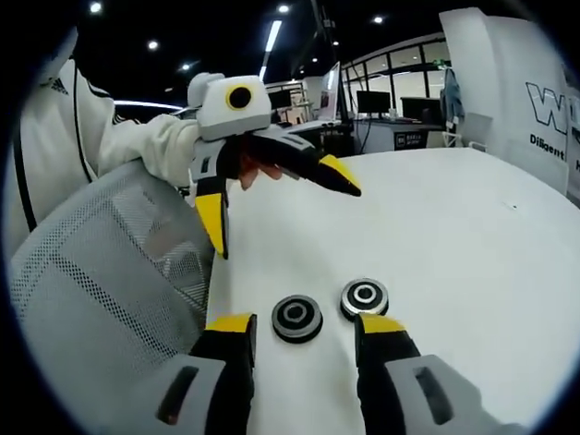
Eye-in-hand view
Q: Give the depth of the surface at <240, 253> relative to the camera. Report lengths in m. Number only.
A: 0.262
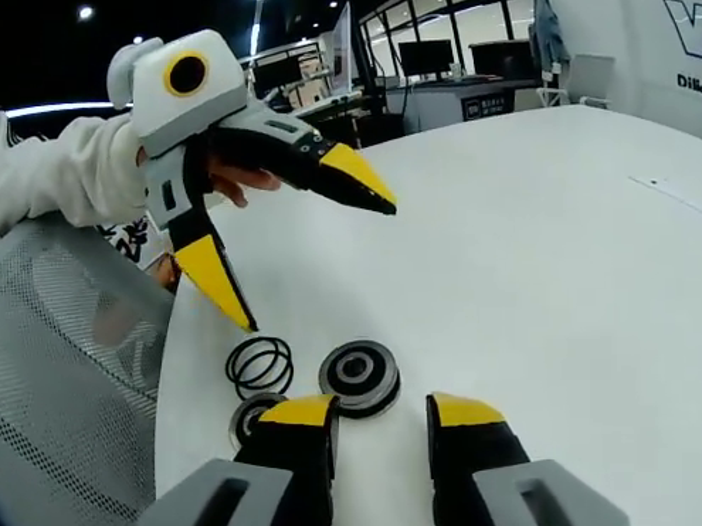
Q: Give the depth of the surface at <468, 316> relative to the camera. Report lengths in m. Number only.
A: 0.177
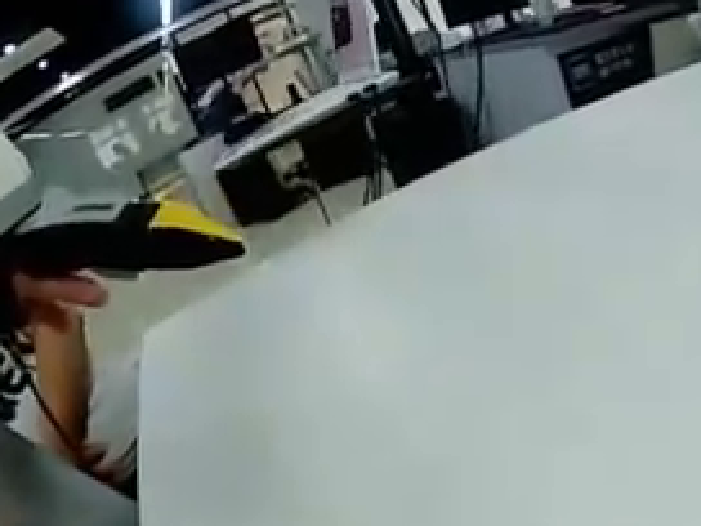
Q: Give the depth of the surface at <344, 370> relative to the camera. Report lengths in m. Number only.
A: 0.325
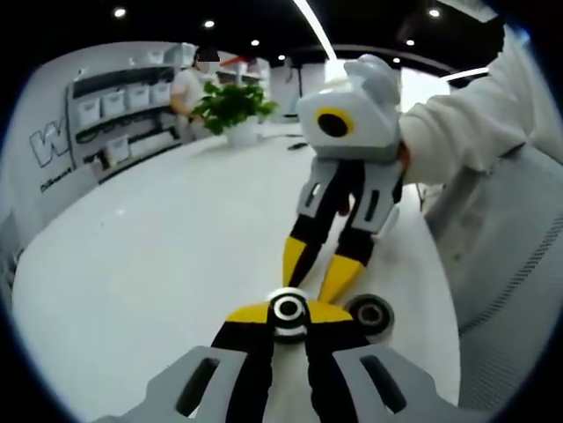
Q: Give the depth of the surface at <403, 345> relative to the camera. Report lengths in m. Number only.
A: 0.097
